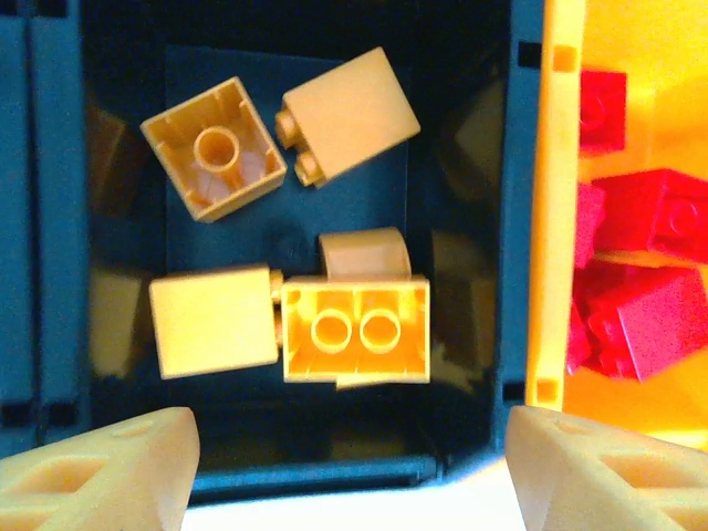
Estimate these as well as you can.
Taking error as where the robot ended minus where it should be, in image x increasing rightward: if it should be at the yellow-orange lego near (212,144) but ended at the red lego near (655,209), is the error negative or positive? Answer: Positive
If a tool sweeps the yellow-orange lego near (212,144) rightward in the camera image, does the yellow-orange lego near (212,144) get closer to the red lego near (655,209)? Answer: Yes
